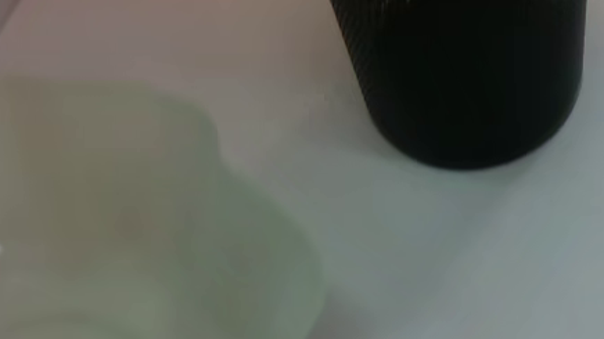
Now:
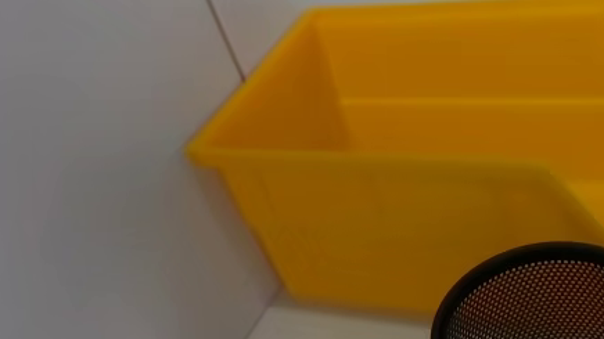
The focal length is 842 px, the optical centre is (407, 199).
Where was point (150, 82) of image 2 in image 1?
out of view
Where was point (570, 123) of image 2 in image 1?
out of view
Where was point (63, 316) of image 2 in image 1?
out of view
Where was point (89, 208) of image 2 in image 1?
out of view
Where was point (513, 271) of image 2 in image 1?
out of view
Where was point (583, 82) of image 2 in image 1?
out of view
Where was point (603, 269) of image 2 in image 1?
out of view
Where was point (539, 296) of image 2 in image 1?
out of view
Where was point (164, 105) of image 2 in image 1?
out of view
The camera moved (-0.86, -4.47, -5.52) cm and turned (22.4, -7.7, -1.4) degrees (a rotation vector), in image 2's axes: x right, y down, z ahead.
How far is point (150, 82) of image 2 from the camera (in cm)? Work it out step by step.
Same point in image 1: out of view, so can't triangulate
Estimated depth: about 39.7 cm
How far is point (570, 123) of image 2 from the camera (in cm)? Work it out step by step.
Same point in image 1: out of view, so can't triangulate
Estimated depth: about 47.4 cm
